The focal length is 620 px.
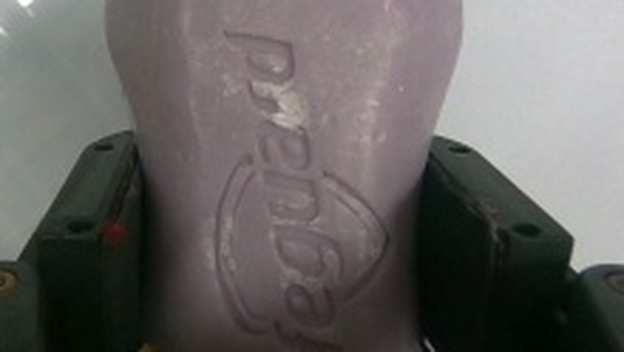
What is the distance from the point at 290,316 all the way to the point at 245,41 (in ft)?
0.11

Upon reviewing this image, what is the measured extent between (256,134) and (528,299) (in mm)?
36

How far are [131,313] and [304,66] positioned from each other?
3.8 cm

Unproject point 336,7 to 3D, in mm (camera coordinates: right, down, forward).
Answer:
(2, -19, 71)

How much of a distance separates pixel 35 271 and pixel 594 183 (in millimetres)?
155

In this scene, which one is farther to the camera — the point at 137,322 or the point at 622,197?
the point at 622,197

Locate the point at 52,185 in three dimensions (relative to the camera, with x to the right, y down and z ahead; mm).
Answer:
(-68, 3, 153)

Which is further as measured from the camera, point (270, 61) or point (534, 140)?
point (534, 140)

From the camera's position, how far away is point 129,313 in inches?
2.96

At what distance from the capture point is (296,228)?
7.3cm

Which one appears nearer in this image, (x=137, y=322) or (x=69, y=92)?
(x=137, y=322)

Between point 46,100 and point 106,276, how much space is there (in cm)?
10.1

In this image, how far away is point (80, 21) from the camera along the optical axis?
0.500ft

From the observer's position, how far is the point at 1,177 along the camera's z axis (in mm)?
151

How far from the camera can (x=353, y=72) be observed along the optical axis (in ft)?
0.24

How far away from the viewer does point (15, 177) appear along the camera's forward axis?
151 millimetres

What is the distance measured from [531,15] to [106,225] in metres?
0.14

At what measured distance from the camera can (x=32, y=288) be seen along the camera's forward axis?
0.212ft

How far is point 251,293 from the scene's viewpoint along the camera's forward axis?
0.240 feet

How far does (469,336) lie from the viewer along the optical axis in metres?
0.08

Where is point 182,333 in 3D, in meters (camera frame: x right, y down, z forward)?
(-0.016, 0.019, 0.074)
